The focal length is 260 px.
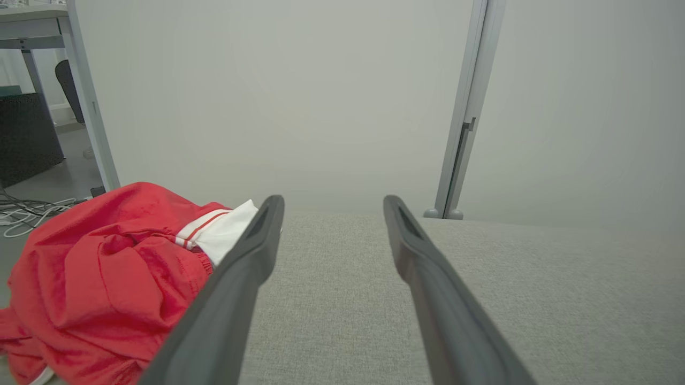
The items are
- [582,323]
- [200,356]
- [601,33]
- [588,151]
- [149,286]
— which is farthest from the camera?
[588,151]

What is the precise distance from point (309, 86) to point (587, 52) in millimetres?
648

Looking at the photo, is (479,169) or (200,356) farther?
(479,169)

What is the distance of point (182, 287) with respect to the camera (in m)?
0.240

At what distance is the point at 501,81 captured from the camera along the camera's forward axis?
60.8 centimetres

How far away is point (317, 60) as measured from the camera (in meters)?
0.623

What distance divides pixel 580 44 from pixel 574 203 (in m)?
0.414

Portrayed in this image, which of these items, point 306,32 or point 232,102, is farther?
point 232,102

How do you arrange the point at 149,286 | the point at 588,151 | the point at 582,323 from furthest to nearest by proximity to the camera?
1. the point at 588,151
2. the point at 582,323
3. the point at 149,286

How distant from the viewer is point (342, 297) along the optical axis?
276 mm

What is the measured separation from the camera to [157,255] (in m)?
0.243

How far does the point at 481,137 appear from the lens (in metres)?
0.664

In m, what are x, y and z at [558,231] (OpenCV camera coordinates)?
(0.370, 0.077, 0.433)

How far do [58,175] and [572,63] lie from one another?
2346mm

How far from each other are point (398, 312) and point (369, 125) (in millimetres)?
499

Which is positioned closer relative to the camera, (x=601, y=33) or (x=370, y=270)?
(x=370, y=270)

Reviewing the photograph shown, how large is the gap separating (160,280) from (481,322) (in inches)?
10.66

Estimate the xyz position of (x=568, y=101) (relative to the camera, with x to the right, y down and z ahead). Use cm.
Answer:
(54.6, -20.5, 60.9)

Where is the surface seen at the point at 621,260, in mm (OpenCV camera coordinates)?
(396, 105, 349)

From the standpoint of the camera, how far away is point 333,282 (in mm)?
297

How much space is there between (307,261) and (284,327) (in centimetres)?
9.6

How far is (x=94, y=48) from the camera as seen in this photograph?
647mm

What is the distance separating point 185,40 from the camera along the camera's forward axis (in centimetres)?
62.6
